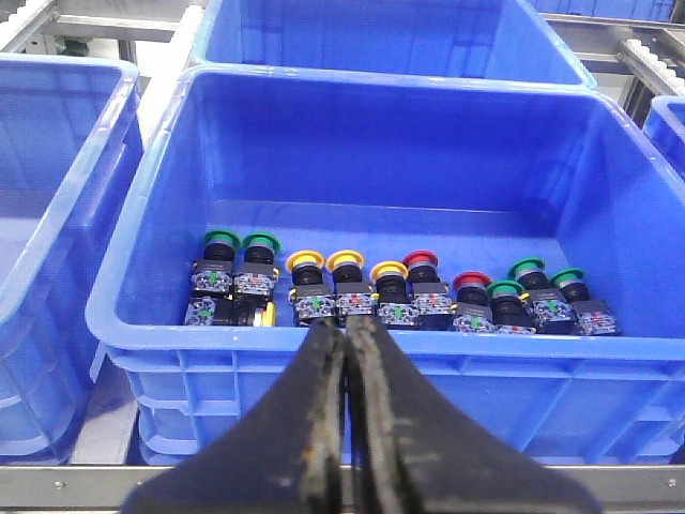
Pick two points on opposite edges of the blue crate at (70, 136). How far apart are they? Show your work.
Real span ≈ 33.7 cm
Opposite edges: (71, 58), (71, 443)
Span in the image = 443 − 58 = 385 px
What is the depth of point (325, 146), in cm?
56.1
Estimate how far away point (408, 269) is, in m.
0.53
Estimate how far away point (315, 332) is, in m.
0.11
